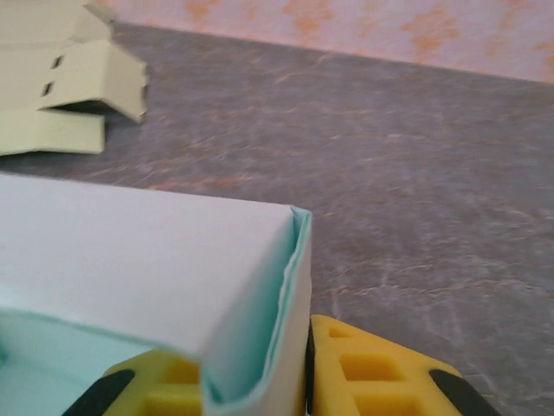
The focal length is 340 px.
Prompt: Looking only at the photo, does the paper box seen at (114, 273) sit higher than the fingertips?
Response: yes

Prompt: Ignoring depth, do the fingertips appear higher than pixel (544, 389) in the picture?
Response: yes

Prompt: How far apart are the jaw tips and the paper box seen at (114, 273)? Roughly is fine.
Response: 2 inches

